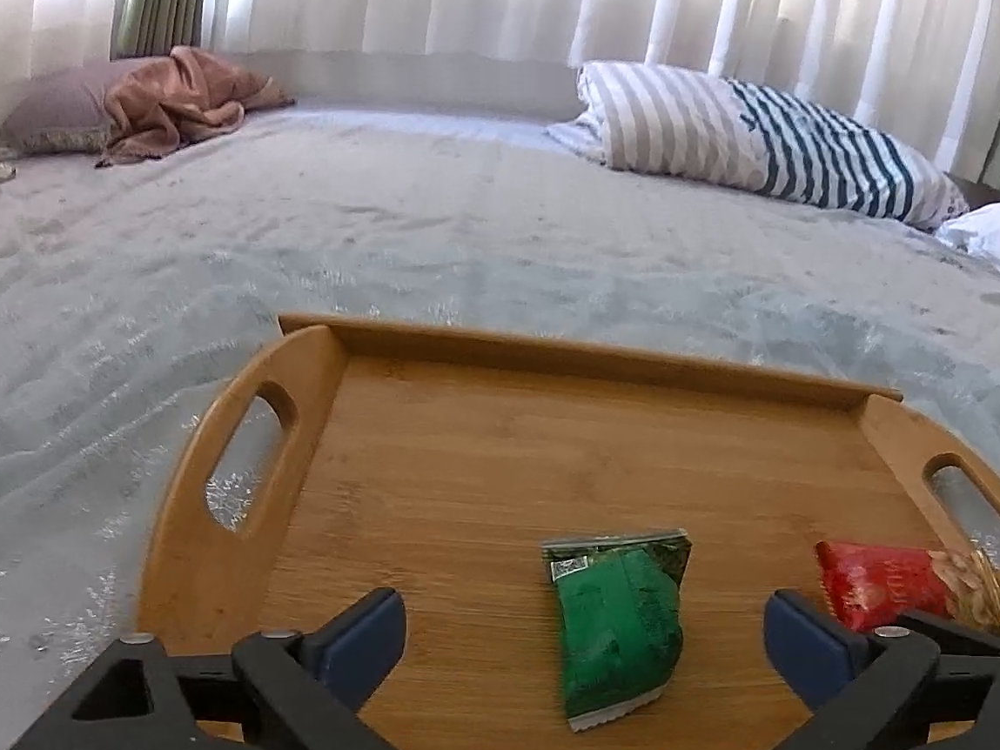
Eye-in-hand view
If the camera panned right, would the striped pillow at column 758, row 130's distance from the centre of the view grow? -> no
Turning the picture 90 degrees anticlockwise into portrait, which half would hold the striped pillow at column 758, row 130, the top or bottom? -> top
